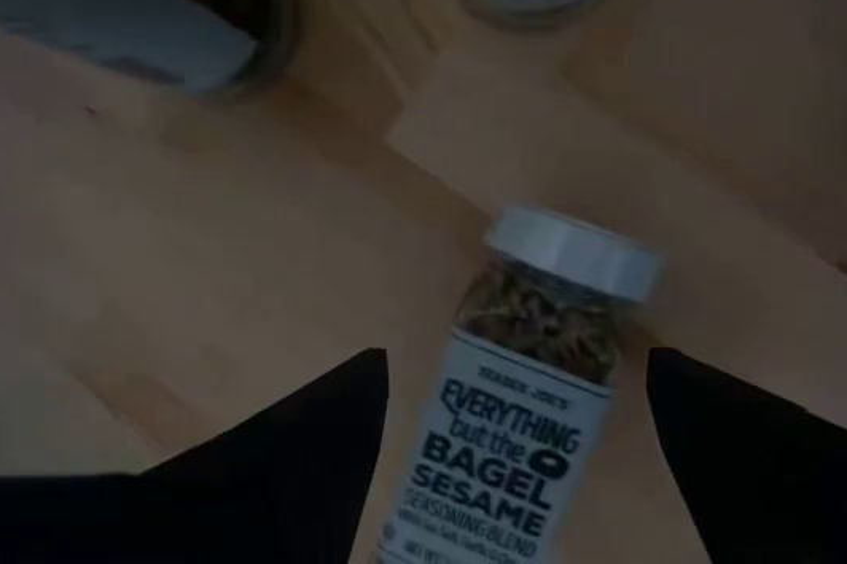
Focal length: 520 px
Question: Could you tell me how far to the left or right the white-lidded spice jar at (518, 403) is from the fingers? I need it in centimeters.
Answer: left: 0.1

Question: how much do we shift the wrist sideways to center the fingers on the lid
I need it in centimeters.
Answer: right: 1.1

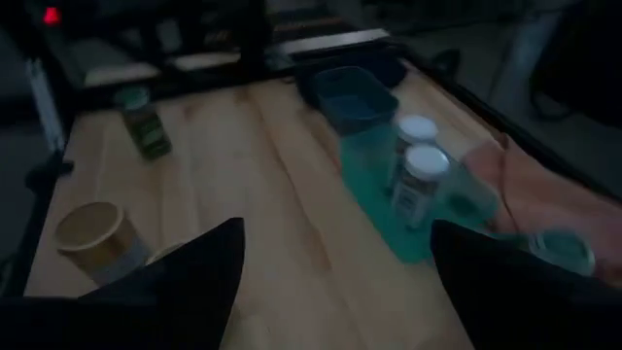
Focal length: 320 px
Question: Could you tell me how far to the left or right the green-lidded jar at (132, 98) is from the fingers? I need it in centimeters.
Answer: left: 26.6

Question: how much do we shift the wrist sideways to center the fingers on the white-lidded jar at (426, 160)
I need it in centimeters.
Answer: right: 11.0

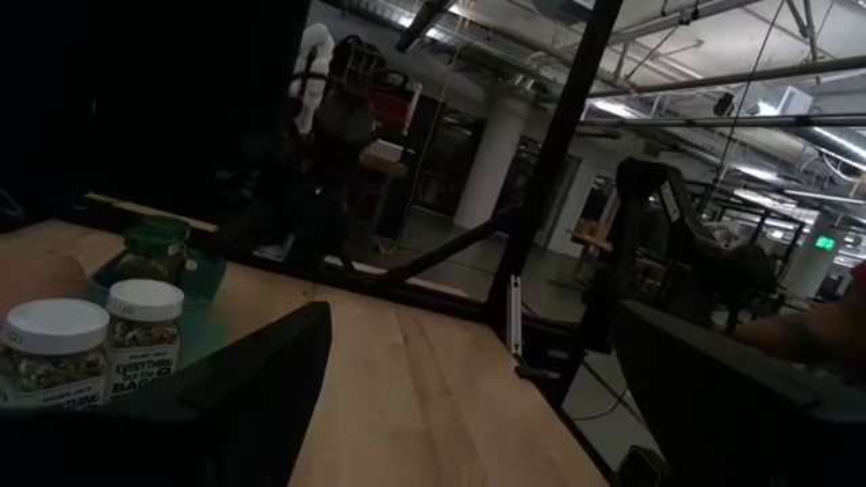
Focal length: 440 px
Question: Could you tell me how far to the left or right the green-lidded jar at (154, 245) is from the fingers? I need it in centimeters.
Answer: left: 28.1

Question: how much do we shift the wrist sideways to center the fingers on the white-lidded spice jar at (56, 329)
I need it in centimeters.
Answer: left: 21.8

